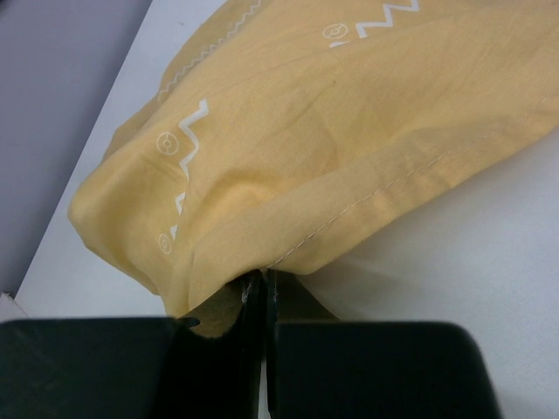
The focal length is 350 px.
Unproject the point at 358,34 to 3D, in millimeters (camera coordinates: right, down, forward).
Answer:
(36, -83, 161)

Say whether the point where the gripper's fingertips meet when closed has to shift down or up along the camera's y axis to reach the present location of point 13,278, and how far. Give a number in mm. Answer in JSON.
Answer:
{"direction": "down", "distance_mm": 104}

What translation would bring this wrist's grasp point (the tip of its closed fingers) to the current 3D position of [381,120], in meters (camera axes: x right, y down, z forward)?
(0.049, -0.060, 0.003)

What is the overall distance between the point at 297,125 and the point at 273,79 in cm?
2.3

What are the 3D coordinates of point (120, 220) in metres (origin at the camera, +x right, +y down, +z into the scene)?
(-0.085, 0.004, 0.181)

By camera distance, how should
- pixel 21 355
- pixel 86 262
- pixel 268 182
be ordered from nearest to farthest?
pixel 21 355 < pixel 268 182 < pixel 86 262

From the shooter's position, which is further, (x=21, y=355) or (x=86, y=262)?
(x=86, y=262)

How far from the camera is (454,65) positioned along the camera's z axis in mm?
159

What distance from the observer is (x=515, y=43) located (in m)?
0.162

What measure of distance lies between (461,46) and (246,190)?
12.1 centimetres

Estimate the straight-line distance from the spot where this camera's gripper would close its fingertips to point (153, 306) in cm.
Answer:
33.3

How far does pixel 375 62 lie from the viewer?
0.500ft

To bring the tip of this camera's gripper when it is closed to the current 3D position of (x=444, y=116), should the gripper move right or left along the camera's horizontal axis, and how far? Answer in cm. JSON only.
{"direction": "right", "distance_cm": 8.1}

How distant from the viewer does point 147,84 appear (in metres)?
0.598

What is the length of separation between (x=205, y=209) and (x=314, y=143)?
0.175 feet

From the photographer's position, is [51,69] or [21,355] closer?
[21,355]

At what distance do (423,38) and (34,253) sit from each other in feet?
2.439

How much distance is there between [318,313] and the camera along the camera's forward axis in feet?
0.264

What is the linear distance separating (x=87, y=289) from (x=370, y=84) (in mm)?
517

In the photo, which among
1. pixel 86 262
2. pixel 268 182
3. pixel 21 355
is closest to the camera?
pixel 21 355

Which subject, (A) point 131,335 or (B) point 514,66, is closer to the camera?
(A) point 131,335

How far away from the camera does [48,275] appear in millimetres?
577

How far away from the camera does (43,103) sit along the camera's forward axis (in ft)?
1.991

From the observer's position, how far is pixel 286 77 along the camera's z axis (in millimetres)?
148

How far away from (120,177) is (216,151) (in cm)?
5.5

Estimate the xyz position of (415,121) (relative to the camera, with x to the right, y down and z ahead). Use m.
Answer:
(0.061, -0.041, 0.157)

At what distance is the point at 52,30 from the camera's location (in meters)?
0.594
